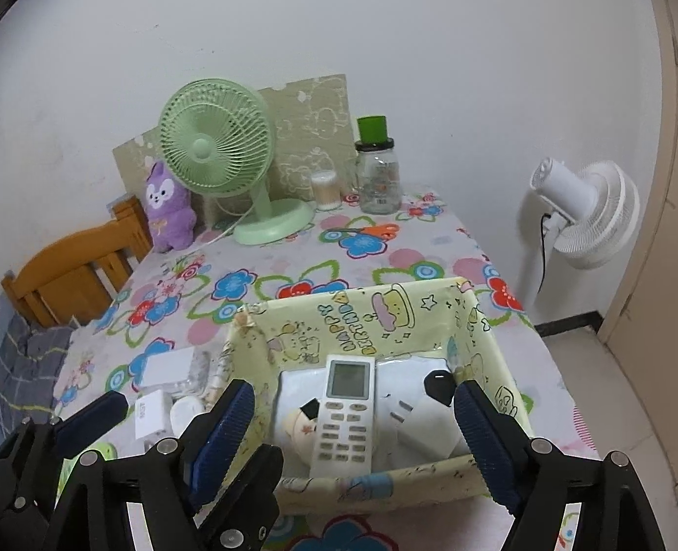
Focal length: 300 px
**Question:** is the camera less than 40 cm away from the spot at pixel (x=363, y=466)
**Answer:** yes

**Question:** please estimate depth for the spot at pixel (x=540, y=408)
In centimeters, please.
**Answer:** approximately 21.7 cm

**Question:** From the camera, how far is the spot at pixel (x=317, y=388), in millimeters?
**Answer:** approximately 275 mm

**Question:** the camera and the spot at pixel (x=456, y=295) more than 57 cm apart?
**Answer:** no

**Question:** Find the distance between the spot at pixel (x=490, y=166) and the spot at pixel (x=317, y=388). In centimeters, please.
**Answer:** approximately 68.2 cm

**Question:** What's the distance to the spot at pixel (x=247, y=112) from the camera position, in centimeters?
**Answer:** approximately 39.0 cm

